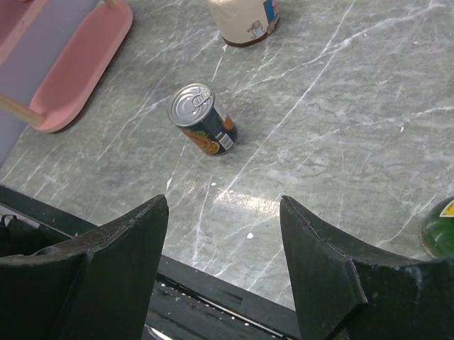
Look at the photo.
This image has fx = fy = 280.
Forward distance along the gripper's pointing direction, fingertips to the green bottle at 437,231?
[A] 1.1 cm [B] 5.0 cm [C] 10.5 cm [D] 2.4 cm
[B]
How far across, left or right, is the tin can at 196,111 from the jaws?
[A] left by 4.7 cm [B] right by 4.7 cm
[A]
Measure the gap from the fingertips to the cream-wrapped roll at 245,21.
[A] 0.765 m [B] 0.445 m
[B]
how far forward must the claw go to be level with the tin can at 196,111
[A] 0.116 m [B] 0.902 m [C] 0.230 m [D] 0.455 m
[C]
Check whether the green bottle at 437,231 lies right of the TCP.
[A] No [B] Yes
[B]
